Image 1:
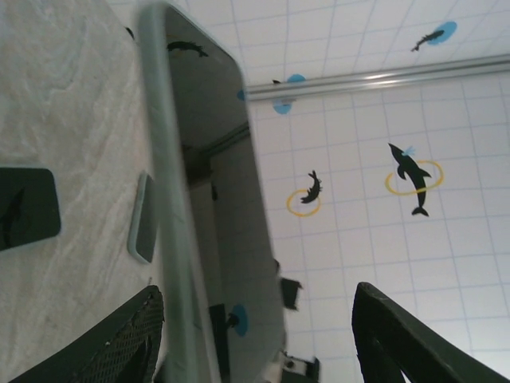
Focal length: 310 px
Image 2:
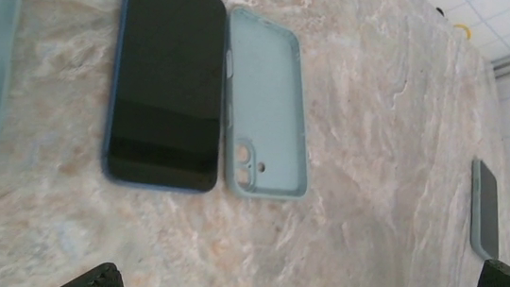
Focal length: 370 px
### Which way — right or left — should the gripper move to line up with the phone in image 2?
Left.

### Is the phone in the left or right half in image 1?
Left.

